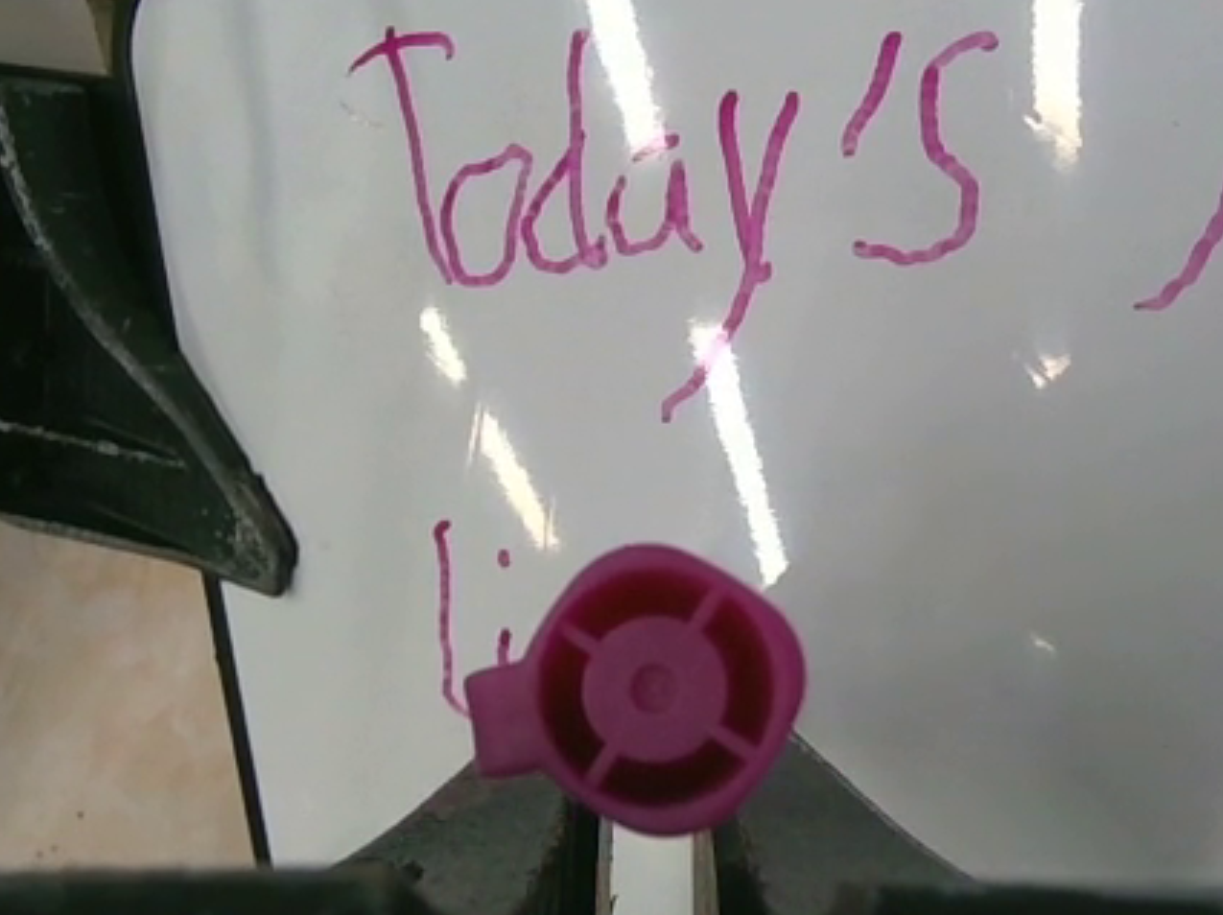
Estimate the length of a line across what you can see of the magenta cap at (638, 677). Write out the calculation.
True size ≈ 1.8 cm
Edge pixels: (591, 807), (684, 553)
Size in the image = sqrt((684 - 591)^2 + (807 - 553)^2) = 270 px
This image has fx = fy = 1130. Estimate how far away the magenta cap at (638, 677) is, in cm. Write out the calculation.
Depth = focal length * true size / size in the image = 1130 * 1.8 / 270 = 7.5 cm
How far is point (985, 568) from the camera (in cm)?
17.8
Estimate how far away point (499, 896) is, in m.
0.07
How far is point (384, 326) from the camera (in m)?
0.22
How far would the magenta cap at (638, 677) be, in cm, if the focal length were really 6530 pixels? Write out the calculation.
Depth = focal length * true size / size in the image = 6530 * 1.8 / 270 = 43.5 cm
